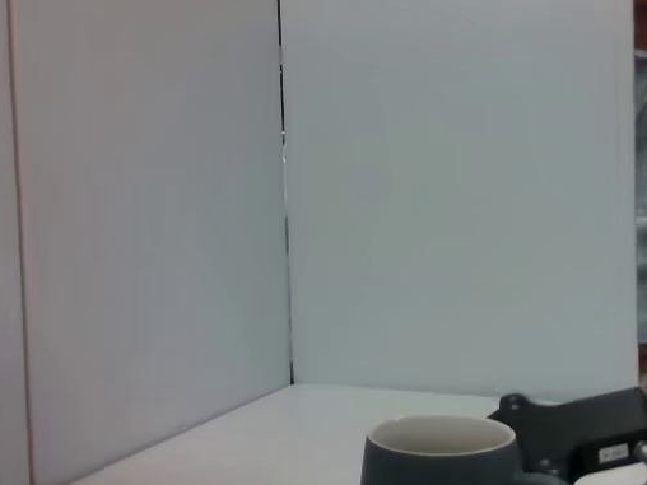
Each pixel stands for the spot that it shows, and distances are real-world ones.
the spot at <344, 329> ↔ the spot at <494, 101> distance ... 30.9 cm.
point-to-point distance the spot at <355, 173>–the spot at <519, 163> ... 18.4 cm.
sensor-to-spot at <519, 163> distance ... 80.8 cm.
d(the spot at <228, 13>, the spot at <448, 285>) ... 37.2 cm.
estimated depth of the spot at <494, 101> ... 81.5 cm.
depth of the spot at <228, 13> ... 81.2 cm.
